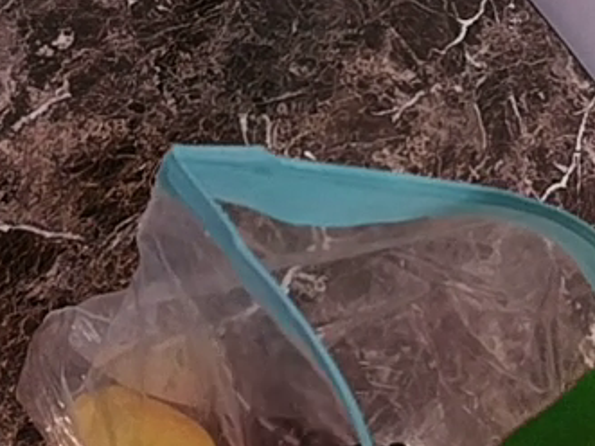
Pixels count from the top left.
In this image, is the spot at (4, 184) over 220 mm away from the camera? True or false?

true

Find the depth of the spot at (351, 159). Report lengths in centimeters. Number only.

42

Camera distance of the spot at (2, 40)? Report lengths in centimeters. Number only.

34

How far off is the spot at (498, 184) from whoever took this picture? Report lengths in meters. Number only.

0.48

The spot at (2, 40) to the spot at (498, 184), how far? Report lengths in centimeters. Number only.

38

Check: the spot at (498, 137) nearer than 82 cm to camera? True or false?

true

